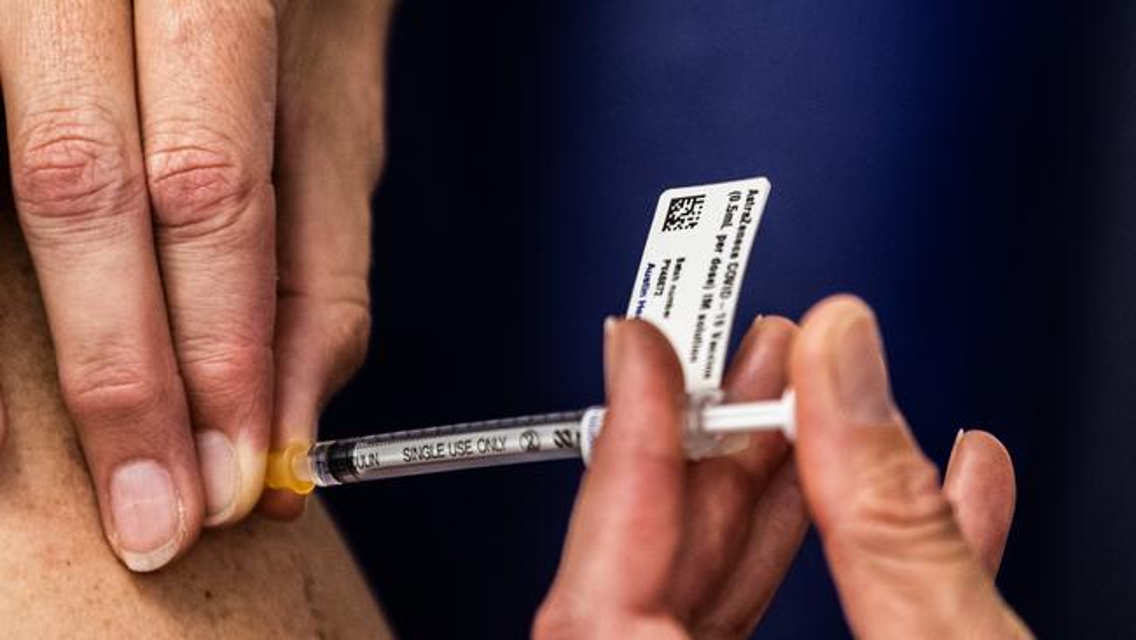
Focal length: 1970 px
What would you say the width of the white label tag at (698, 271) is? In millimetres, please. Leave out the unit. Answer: 16
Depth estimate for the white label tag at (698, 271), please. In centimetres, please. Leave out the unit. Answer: 29.7
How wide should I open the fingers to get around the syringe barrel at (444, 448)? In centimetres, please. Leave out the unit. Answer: 0.7
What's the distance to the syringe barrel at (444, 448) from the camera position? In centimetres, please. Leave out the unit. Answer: 32.7
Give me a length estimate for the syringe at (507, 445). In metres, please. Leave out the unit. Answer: 0.086
